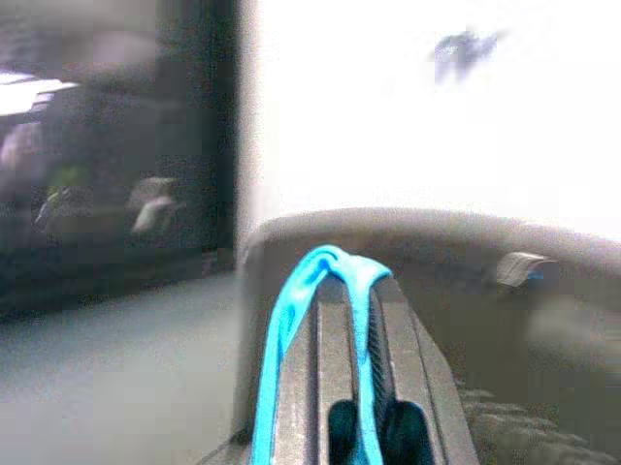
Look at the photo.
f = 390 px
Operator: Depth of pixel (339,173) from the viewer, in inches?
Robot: ~24.7 inches
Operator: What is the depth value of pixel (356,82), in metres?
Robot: ~0.609 metres
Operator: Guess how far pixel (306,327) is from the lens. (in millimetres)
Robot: ~79 millimetres
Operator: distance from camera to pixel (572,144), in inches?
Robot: ~17.6 inches
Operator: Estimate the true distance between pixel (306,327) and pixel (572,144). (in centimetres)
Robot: ~48.9 centimetres
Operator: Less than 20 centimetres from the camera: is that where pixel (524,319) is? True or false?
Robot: false
